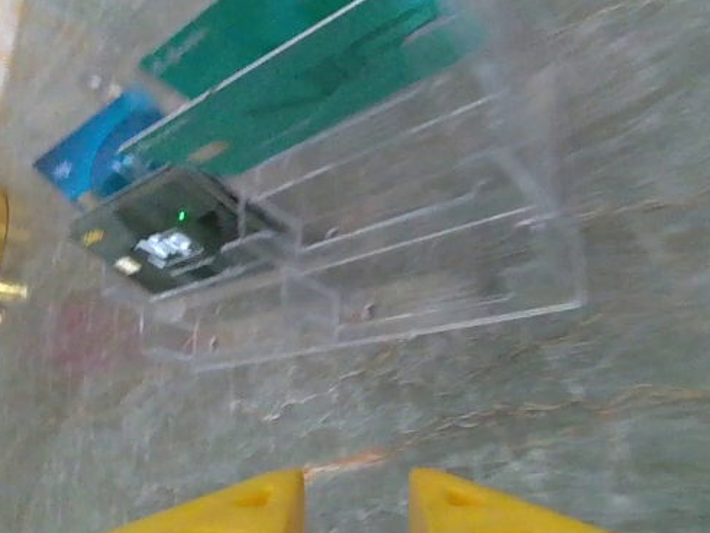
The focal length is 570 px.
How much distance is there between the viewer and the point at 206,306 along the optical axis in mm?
294

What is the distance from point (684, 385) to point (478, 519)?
0.105 m

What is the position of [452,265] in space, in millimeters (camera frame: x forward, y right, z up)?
(204, 35, 0)

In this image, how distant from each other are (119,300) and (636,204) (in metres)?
0.302

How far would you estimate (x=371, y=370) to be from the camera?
21.6 centimetres

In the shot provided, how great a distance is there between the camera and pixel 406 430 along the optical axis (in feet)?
0.655

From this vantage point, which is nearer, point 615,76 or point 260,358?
point 615,76

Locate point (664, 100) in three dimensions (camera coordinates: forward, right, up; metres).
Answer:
(0.170, 0.093, 0.050)

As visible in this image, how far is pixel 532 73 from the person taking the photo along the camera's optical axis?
202mm

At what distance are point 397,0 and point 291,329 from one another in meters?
0.153

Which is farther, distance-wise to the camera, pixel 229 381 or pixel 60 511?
pixel 60 511

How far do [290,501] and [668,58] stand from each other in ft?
0.558

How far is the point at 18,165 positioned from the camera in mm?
550

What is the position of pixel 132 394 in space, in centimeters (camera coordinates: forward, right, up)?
(32.1, -12.7, -7.3)

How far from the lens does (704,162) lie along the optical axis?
0.520ft

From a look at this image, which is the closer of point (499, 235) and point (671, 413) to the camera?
point (671, 413)

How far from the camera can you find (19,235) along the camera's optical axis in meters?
0.502

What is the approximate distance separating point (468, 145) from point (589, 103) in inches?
1.73

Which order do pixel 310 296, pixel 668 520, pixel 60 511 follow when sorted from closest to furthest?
pixel 668 520 → pixel 310 296 → pixel 60 511

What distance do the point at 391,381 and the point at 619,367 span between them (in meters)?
0.080

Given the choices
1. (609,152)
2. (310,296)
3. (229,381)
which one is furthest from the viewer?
(229,381)

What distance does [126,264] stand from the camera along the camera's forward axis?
0.810 feet

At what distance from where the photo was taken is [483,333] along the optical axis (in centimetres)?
19.0
